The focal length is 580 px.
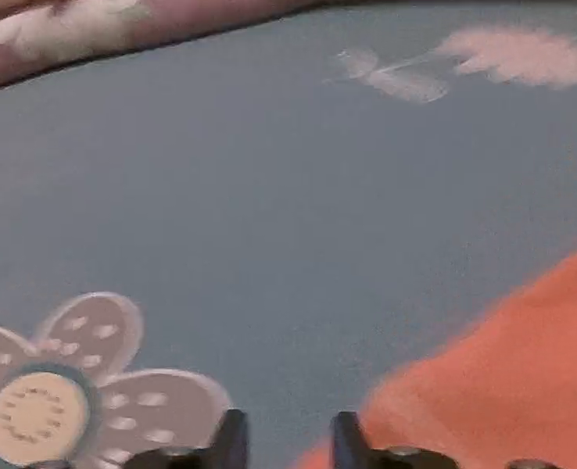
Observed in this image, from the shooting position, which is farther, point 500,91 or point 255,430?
point 500,91

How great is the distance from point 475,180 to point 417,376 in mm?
158

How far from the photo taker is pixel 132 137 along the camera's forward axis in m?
0.438

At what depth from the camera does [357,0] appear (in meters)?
0.634

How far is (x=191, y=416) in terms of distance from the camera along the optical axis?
22.8 cm

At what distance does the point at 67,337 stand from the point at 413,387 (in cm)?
17.1

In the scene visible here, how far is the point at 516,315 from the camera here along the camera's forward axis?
0.224m

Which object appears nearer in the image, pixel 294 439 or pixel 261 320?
pixel 294 439

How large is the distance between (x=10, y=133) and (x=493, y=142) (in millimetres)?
414

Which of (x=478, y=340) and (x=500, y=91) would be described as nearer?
(x=478, y=340)

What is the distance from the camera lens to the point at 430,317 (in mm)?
251

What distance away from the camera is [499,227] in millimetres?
292

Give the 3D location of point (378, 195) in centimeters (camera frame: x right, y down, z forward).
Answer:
(5.1, -2.3, 32.9)

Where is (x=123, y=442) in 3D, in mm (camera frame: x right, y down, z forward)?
(-68, 84, 222)

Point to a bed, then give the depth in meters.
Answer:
[265,197], 0.344 meters

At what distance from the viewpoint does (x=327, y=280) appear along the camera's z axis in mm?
280

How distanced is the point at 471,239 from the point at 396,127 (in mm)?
126

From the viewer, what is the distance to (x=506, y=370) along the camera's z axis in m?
0.205
